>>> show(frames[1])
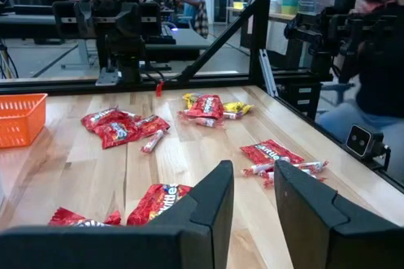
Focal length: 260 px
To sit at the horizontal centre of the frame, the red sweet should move right.
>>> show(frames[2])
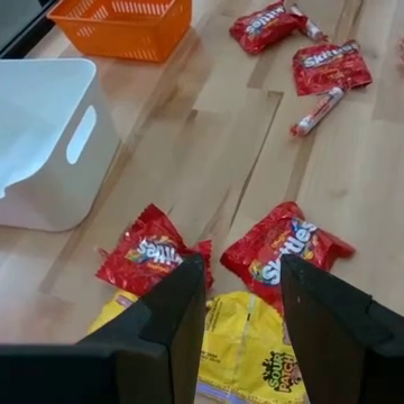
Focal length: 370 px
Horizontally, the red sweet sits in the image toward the right.
